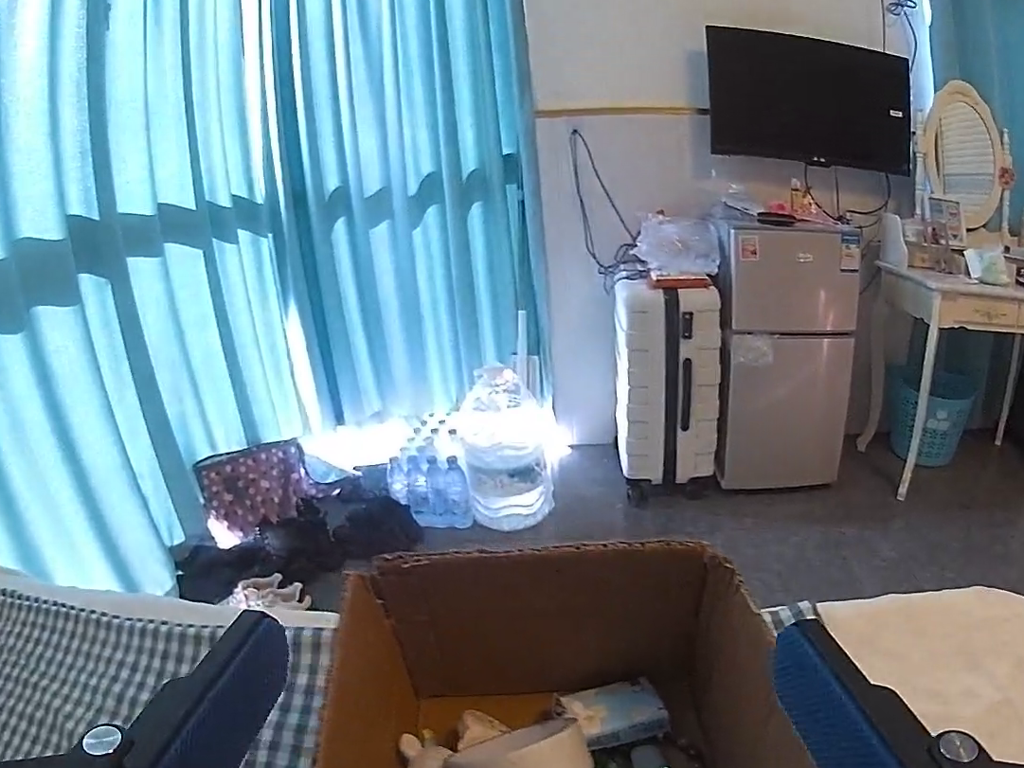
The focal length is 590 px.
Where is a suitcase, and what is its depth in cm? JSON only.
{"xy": [667, 328], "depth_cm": 149.0}
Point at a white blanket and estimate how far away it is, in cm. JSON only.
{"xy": [983, 662], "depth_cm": 36.5}
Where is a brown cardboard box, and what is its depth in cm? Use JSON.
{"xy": [440, 635], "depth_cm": 37.3}
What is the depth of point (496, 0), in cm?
148.3
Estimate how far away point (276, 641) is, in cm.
9.9
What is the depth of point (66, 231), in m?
0.892
